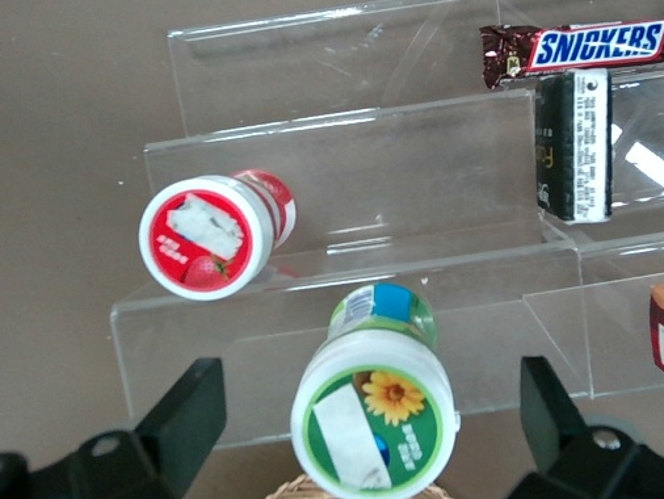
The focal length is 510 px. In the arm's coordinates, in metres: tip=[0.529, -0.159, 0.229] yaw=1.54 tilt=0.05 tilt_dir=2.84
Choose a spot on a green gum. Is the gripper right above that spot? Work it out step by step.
Green gum: pixel (374, 411)
Spot straight below the gripper: (376, 347)
Gap right in the picture ≈ 0.000 m
Gap up in the picture ≈ -0.018 m
Picture right, in the arm's axes = (cos(yaw), sin(yaw)) = (cos(1.54), sin(1.54)) = (0.031, 1.000)
Picture up, in the arm's axes = (-sin(yaw), cos(yaw)) = (-1.000, 0.031)
Move = gap right × picture right + gap up × picture up = 0.000 × (0.031, 1.000) + (-0.018) × (-1.000, 0.031) = (0.018, -0.001) m
New position = tip + move = (0.529, -0.159) + (0.018, -0.001) = (0.547, -0.160) m
Distance to move = √(0.018² + (-0.001)²) = 0.018 m
Lined up (within 0.02 m)? 0.018 < 0.02, so yes
